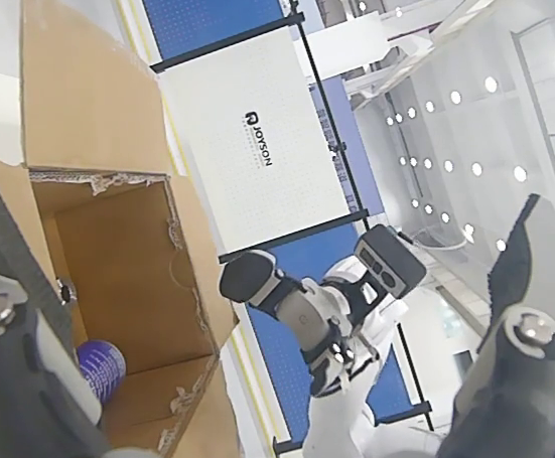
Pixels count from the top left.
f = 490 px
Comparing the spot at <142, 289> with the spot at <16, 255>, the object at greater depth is the spot at <142, 289>.
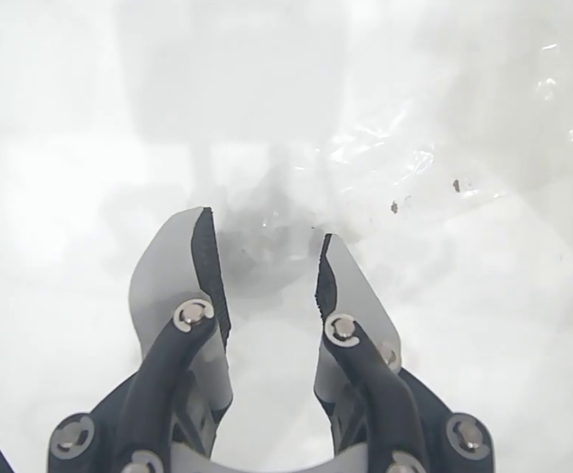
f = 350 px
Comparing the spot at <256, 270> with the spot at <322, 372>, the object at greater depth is the spot at <256, 270>.
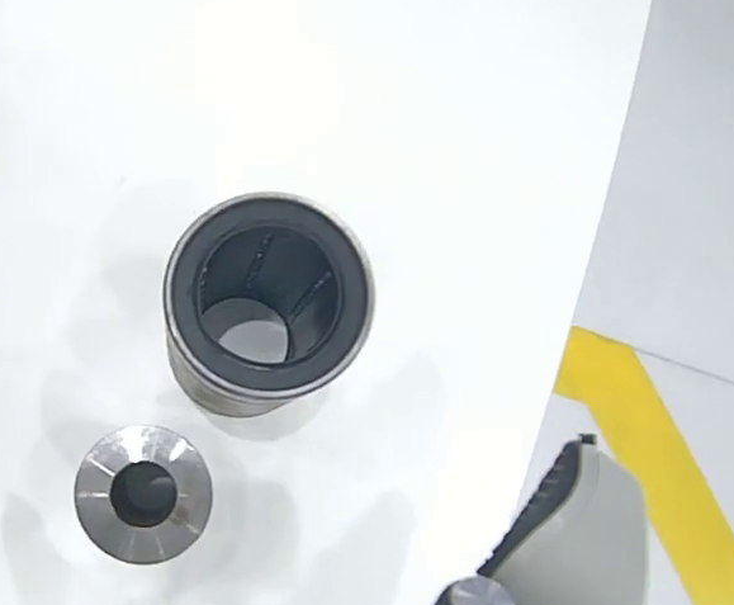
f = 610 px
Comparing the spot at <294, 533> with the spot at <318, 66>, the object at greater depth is the spot at <318, 66>.
